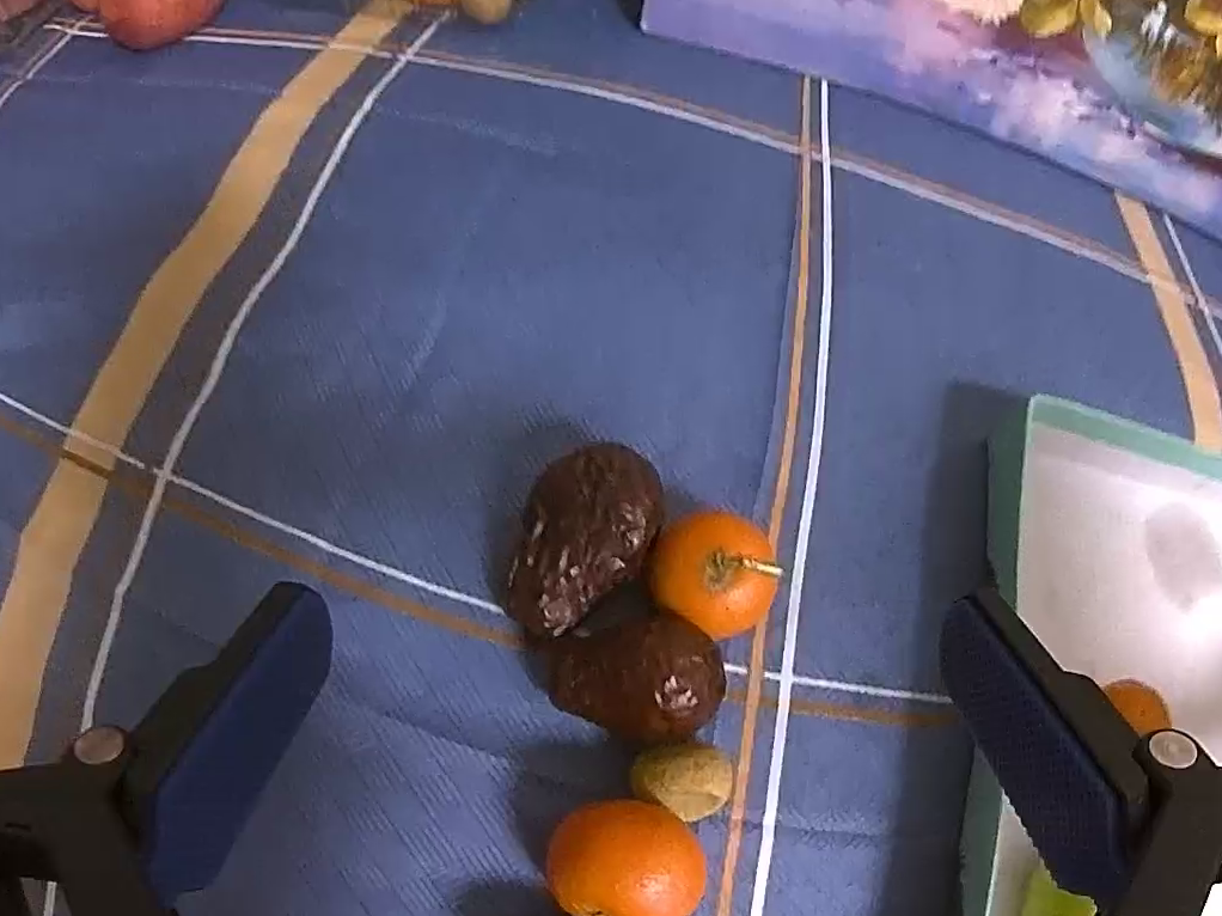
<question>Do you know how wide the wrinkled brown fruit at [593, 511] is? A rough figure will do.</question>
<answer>3 cm.</answer>
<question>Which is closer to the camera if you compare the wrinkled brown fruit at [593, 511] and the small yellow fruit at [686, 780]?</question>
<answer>The small yellow fruit.</answer>
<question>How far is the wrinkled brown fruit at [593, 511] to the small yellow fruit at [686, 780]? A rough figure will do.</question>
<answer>7 cm.</answer>
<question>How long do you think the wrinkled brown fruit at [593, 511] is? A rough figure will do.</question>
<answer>6 cm.</answer>
